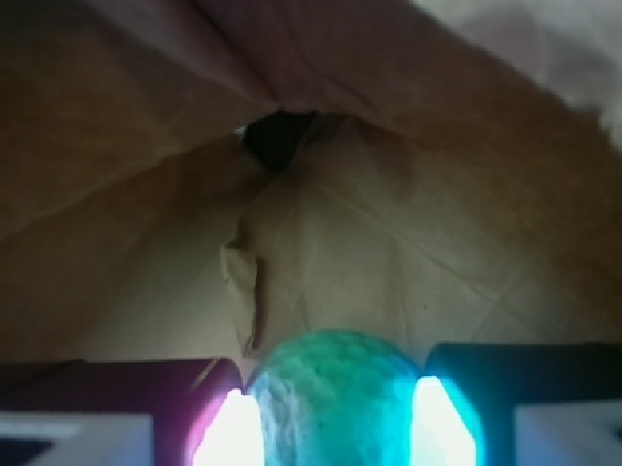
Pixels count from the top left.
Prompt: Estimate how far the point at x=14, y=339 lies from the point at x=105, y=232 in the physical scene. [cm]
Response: Close to 4.0 cm.

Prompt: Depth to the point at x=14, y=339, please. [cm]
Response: It's roughly 12.3 cm from the lens.

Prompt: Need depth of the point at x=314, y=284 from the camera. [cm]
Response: About 12.9 cm.

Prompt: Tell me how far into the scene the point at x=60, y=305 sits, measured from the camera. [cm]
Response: The camera is 12.7 cm from the point at x=60, y=305.

